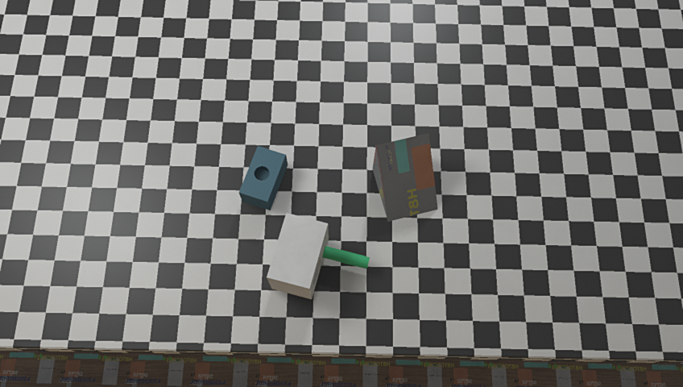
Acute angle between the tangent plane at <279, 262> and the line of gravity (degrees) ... 90°
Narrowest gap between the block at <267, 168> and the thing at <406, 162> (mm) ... 109 mm
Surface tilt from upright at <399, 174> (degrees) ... 45°
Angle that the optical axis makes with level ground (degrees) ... 70°
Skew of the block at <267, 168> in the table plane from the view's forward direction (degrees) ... 16°
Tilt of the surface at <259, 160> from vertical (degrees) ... 90°
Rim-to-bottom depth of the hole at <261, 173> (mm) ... 12 mm
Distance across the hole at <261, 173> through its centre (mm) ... 19 mm
